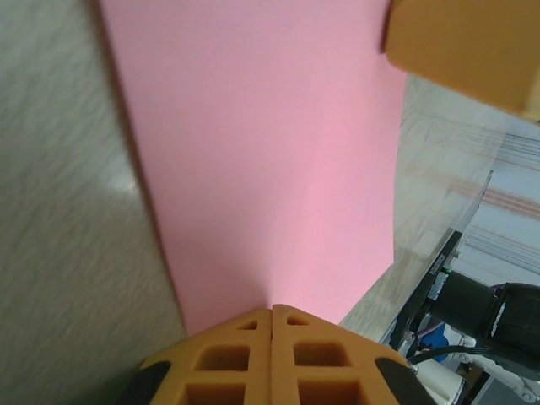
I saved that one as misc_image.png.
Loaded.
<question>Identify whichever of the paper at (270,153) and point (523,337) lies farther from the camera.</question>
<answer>point (523,337)</answer>
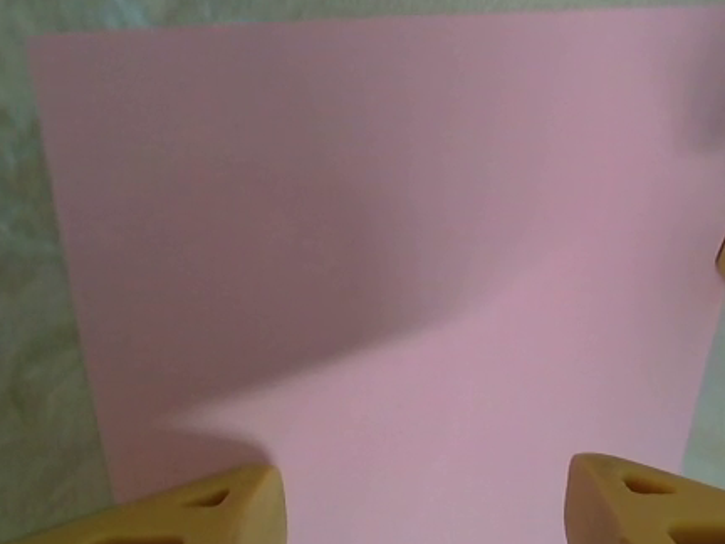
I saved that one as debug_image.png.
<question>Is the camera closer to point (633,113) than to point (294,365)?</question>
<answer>Nope.</answer>
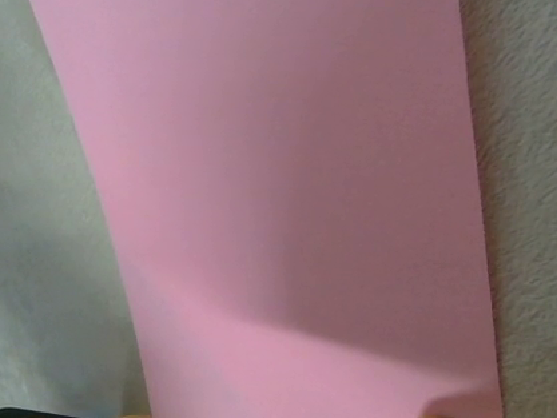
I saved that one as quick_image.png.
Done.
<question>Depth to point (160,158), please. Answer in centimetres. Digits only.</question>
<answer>12.0</answer>
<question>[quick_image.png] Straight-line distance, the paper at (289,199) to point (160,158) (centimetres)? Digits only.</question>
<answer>3.8</answer>
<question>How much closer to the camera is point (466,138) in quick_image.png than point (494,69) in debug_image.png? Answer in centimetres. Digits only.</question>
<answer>2.8</answer>
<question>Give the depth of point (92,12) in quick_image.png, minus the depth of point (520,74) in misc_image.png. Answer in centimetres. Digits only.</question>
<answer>5.1</answer>
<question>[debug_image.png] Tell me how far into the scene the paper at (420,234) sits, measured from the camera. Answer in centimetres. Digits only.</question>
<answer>9.9</answer>
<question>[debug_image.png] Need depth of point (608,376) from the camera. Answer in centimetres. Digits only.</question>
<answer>16.7</answer>
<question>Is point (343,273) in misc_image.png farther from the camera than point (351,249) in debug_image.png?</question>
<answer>Yep.</answer>
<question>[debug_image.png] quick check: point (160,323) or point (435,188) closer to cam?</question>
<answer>point (160,323)</answer>
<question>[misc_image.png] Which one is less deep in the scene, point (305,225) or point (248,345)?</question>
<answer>point (248,345)</answer>
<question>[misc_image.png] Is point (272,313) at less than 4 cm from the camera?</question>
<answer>Nope.</answer>
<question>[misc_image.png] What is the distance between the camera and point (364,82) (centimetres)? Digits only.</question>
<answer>9.1</answer>
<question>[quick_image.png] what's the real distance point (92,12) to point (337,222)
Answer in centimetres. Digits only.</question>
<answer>7.7</answer>
